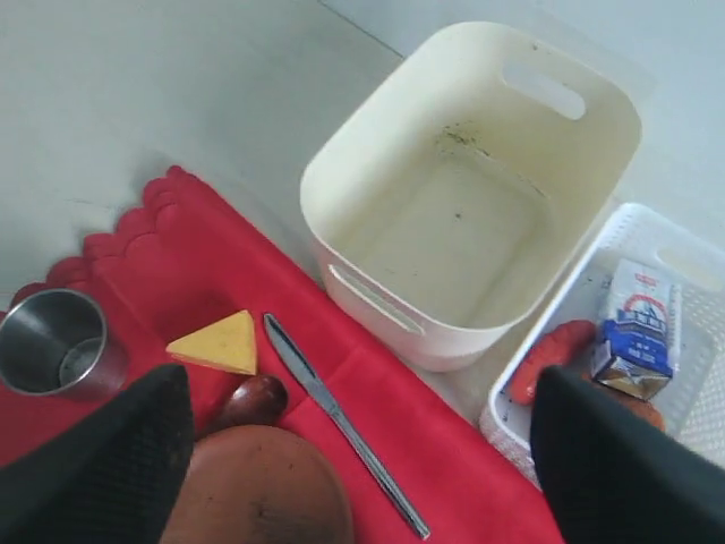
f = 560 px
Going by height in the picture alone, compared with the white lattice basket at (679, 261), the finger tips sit lower.
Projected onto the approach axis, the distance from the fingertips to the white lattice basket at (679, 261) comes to 316 mm.
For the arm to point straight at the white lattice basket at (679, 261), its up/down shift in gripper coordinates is 93 mm down.
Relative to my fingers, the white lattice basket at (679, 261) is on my right.
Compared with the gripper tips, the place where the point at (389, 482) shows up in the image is lower.
